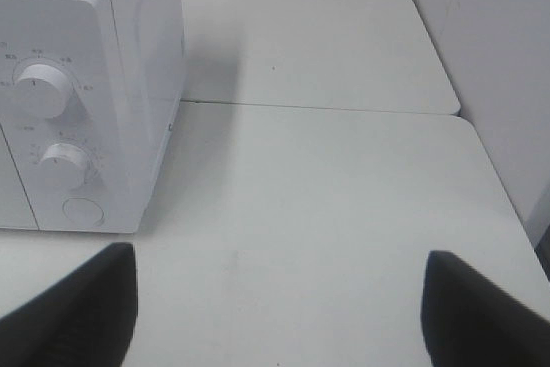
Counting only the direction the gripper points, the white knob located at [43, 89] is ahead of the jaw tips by 24 cm.
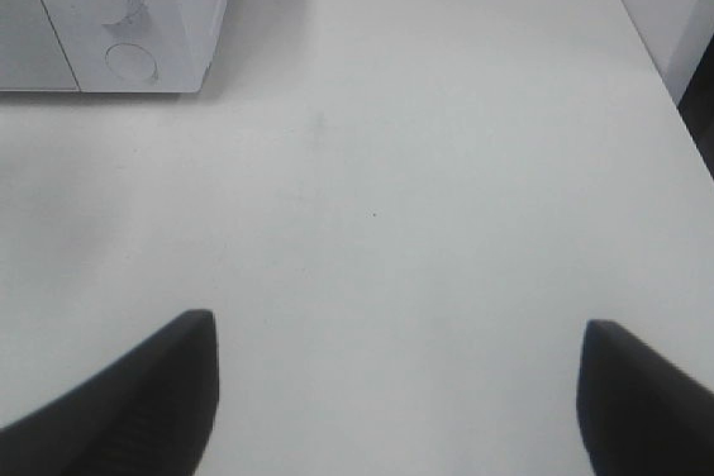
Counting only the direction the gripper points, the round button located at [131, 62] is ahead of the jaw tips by 38 cm.
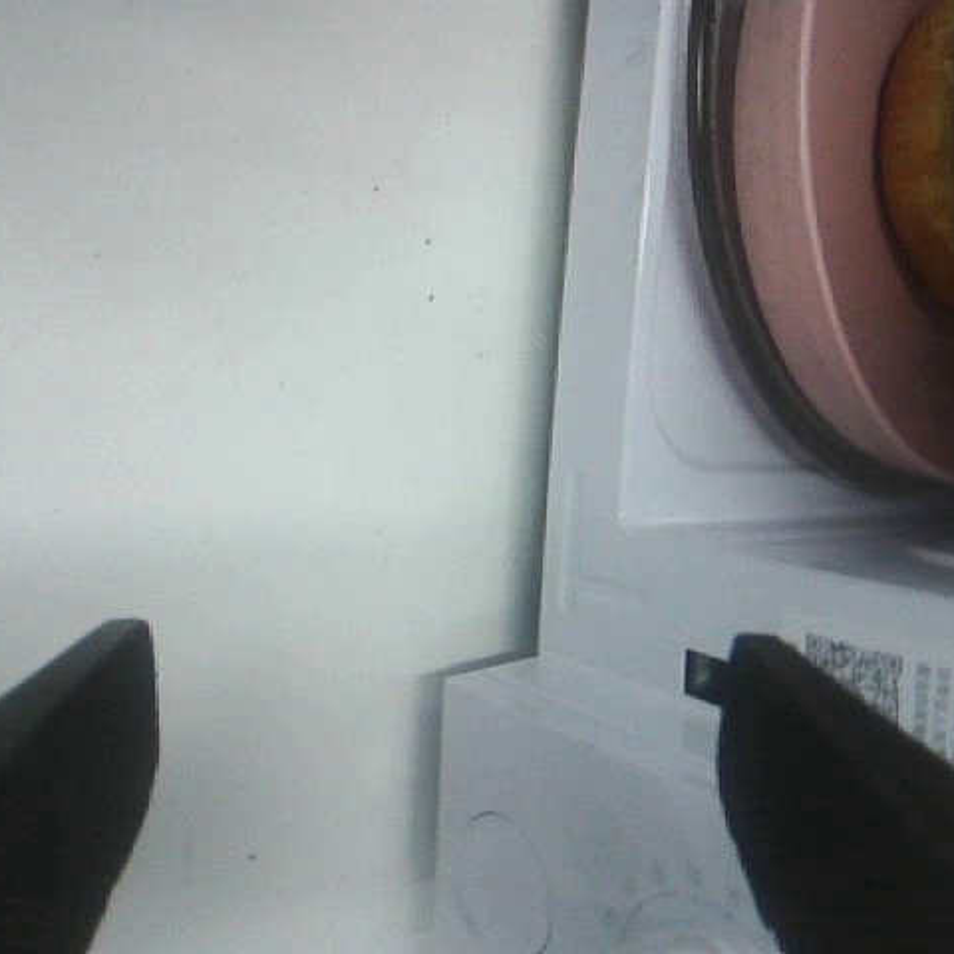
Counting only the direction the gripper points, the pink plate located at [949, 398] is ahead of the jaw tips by 18 cm.
